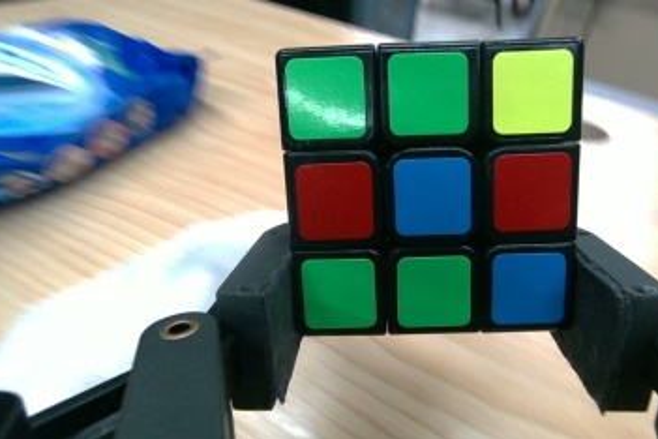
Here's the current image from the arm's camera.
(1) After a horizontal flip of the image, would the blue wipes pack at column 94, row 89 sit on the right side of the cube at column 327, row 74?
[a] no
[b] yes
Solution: b
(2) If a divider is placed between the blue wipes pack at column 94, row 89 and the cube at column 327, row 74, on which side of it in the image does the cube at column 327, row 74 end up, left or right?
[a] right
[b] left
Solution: a
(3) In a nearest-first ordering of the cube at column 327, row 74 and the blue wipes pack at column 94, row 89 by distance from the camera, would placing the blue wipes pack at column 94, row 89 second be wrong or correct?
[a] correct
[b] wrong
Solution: a
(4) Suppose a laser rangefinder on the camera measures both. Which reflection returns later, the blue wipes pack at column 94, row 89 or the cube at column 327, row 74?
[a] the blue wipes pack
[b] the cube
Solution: a
